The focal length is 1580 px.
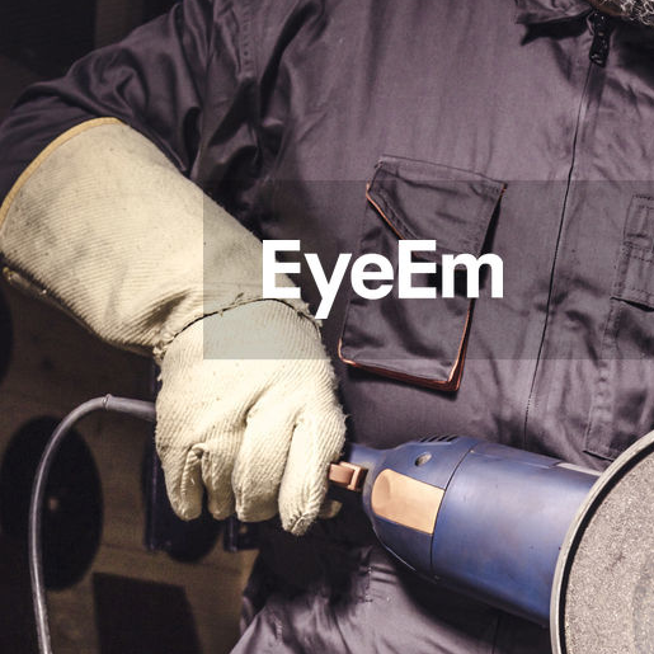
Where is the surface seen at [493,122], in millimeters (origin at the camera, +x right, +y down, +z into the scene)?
(131, -162, 1239)

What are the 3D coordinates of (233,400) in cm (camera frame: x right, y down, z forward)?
(-6, 5, 103)

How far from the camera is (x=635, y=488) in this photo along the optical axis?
2.71 feet

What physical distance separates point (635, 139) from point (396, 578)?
387 millimetres

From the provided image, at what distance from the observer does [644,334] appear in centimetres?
117

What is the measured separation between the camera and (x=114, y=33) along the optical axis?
242cm

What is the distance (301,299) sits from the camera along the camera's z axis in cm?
115

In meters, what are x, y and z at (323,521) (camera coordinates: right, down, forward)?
(0.00, 0.14, 1.14)

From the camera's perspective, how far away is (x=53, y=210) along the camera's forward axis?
116cm

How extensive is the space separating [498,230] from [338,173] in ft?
0.44

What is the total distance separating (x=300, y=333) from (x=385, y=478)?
4.8 inches

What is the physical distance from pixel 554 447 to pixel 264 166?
0.35 metres

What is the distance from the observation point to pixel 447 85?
4.12 ft

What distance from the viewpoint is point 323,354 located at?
3.58ft

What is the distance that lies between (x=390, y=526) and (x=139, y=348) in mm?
228

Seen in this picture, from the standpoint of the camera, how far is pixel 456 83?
1256 millimetres

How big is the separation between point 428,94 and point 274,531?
363 millimetres

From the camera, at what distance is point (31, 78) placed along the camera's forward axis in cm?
200
